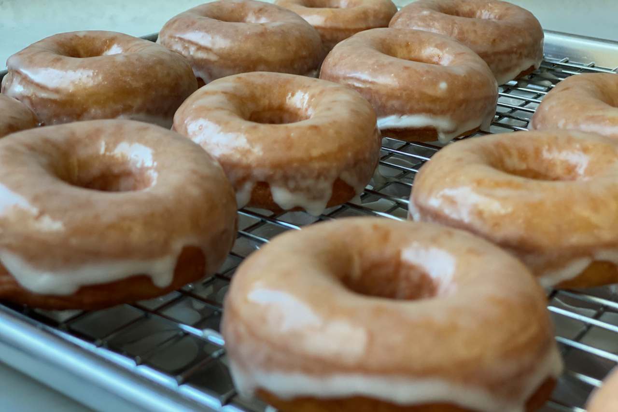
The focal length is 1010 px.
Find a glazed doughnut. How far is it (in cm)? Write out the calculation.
Location: (285, 139)
Edges: (179, 111), (375, 163)
Size in the image = sqrt((375 - 179)^2 + (163 - 111)^2) = 203 px
Physical size ≈ 8.2 cm
Distance = focal length * physical size / size in the image = 1010 * 8.2 / 203 = 40.8 cm
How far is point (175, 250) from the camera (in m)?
0.347
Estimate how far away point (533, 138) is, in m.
0.398
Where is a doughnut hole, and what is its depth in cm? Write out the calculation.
Location: (549, 162)
Edges: (486, 158), (613, 162)
Size in the image = sqrt((613 - 486)^2 + (162 - 158)^2) = 127 px
Physical size ≈ 4.9 cm
Distance = focal length * physical size / size in the image = 1010 * 4.9 / 127 = 39.0 cm
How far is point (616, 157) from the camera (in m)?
0.384
